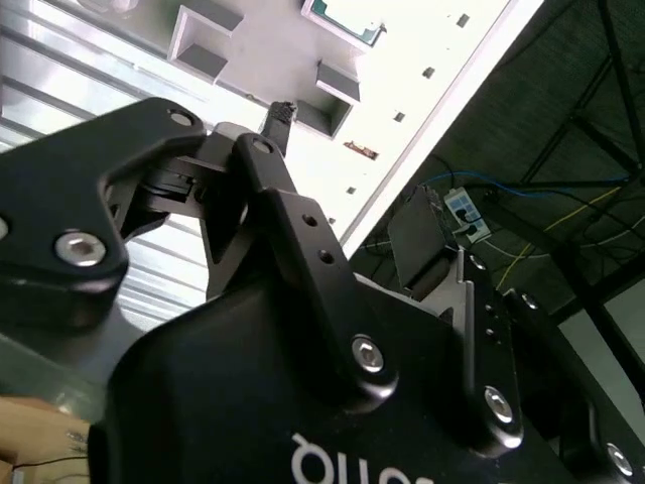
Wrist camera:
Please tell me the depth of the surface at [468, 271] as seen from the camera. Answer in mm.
116 mm

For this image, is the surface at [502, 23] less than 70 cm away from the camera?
Yes

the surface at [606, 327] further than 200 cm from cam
No

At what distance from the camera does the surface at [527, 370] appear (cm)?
10.7 cm

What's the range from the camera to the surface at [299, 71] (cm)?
29.8 cm

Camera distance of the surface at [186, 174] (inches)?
3.9 in

